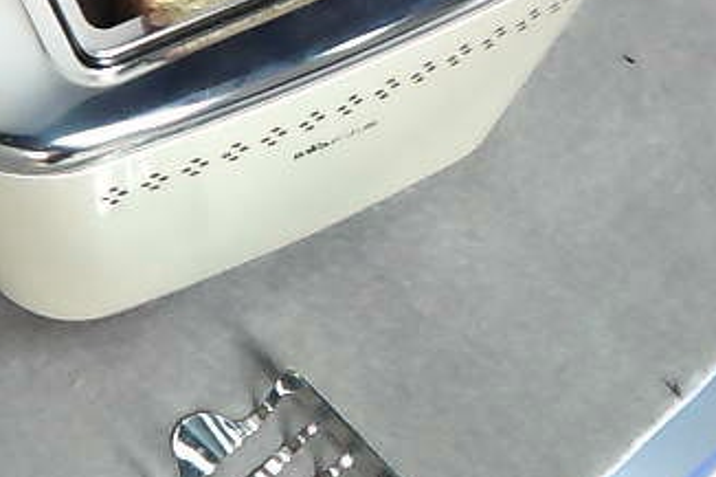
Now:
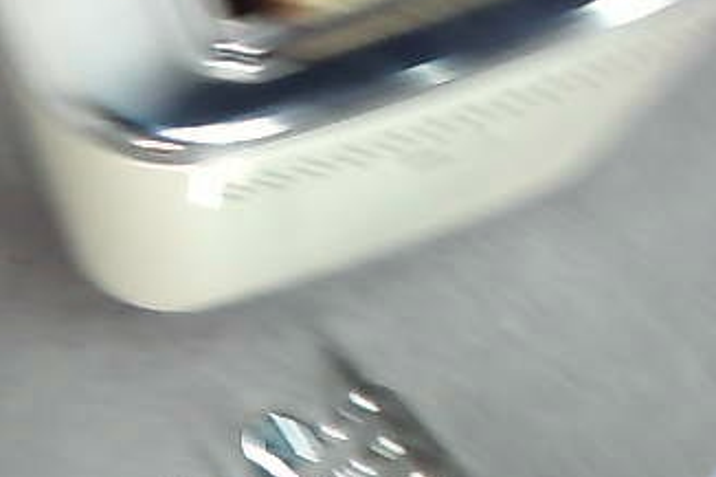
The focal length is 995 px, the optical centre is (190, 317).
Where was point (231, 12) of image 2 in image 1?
[101, 18]
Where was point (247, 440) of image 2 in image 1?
[177, 440]
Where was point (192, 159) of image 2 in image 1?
[78, 167]
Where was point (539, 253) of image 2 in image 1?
[446, 234]
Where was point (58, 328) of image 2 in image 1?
out of view
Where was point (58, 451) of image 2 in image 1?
out of view
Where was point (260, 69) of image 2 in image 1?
[135, 73]
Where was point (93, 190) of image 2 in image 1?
out of view
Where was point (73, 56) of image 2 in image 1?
out of view
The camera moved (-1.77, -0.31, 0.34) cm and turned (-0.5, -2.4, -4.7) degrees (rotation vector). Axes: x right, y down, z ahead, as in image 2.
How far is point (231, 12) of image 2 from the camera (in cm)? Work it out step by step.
Same point in image 1: (101, 18)
Lens distortion: small
Without the rotation = (101, 18) rotated by (0.5, 2.4, 4.7) degrees = (168, 5)
Parallax in x = 168 - 231 = -63 px
Pixels from centre = 168 - 190 = -22 px
Depth = (focal length * move right - pixels from centre * move ahead) / parallax = (995 * (-1.77) - (-22) * 0.34) / (-63) = (-1761.15 - (-7.48)) / (-63) = -1753.67 / (-63) = 27.8 cm
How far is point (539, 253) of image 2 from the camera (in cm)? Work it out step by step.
Same point in image 1: (446, 234)
Lens distortion: small
Without the rotation = (446, 234) rotated by (0.5, 2.4, 4.7) degrees = (498, 247)
Parallax in x = 498 - 539 = -41 px
Pixels from centre = 498 - 190 = 308 px
Depth = (focal length * move right - pixels from centre * move ahead) / parallax = (995 * (-1.77) - 308 * 0.34) / (-41) = (-1761.15 - 104.72) / (-41) = -1865.87 / (-41) = 45.5 cm
